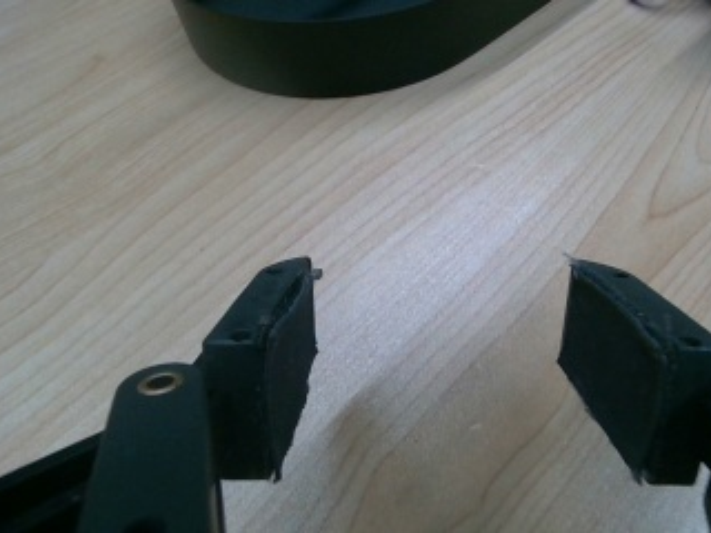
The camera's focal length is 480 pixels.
Question: Estimate the distance between the camera and the surface at 507,138. Measure in cm. A rough figure will do. Say it as you would aloud.
Answer: Sixteen centimetres.

Question: depth of the surface at 363,245
Measure in cm. A rough figure will do. Say it as you would aloud.
Answer: Fifteen centimetres.

Question: closer to camera: the surface at 98,114 or the surface at 445,378?
Answer: The surface at 445,378.

Question: So how far away from us is the surface at 685,436 in this picture in cm? A rough figure will do. Say it as you would aloud.
Answer: Seven centimetres.

Question: Estimate the camera's range to the surface at 449,363. Measure in cm. A rough figure will do. Say it as you would aloud.
Answer: Twelve centimetres.

Question: What depth would a depth sensor at the camera report for the surface at 358,336 in cm? A rough figure will do. Say it as you would aloud.
Answer: Thirteen centimetres.

